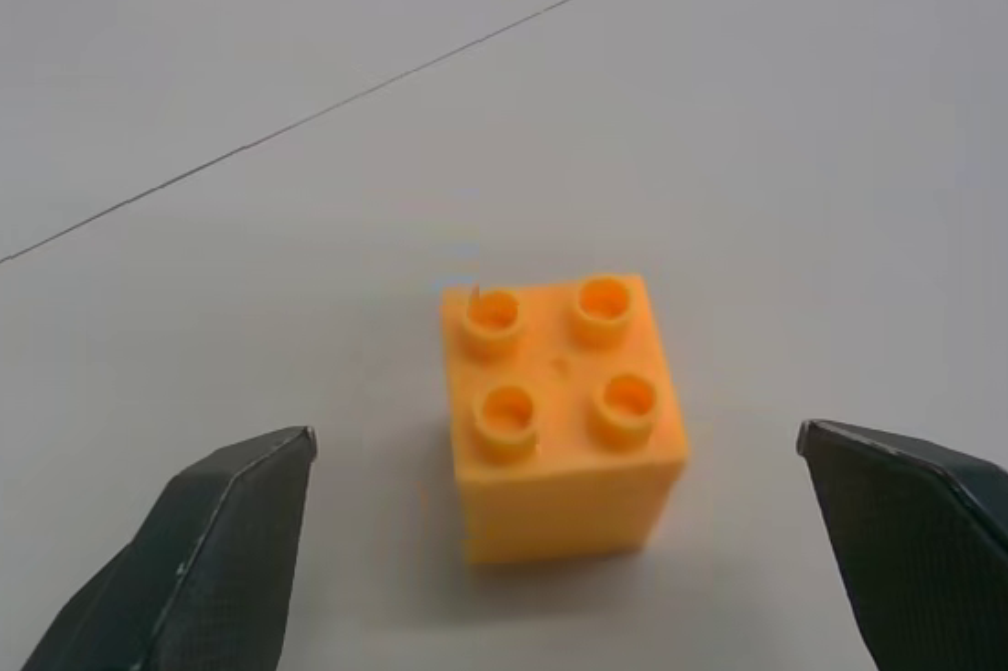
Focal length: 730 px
Prompt: Would the cube make it through a 60 millimeters-wide passage?
[a] No
[b] Yes
Response: b

Prompt: what depth is the cube at
[a] 99 millimeters
[b] 49 millimeters
[c] 196 millimeters
[d] 25 millimeters
Response: a

